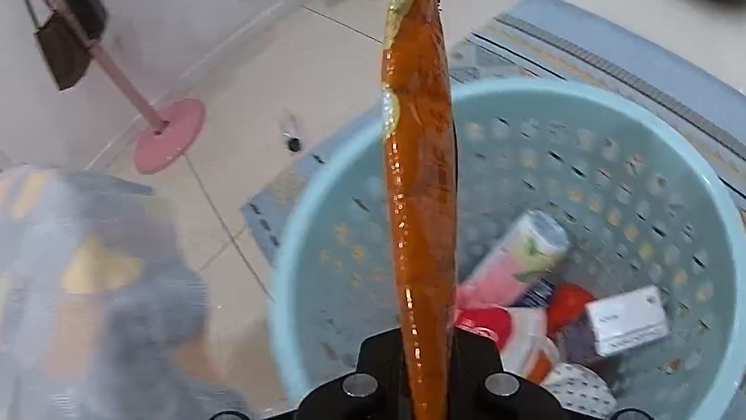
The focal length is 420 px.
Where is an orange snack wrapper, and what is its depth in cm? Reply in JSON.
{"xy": [419, 167], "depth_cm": 7.0}
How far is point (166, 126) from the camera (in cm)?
142.5
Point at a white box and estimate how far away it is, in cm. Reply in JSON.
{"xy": [629, 321], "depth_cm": 24.4}
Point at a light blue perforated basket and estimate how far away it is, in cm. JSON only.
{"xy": [690, 173], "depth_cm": 21.3}
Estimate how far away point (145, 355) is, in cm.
16.2
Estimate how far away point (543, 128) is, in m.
0.29
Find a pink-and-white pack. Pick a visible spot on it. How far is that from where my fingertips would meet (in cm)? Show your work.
Where the fingertips would meet: pixel (432, 317), depth ≈ 12.9 cm
Pink-and-white pack: pixel (519, 259), depth ≈ 33.9 cm
Forward = object depth - fingertip depth = 33.9 - 12.9 = 21.0 cm
Right of the fingertips ≈ 7.3 cm
Down from the fingertips ≈ 1.1 cm
Total distance = √(forward² + right² + down²) = √(21.0² + 7.3² + 1.1²) = 22.3 cm
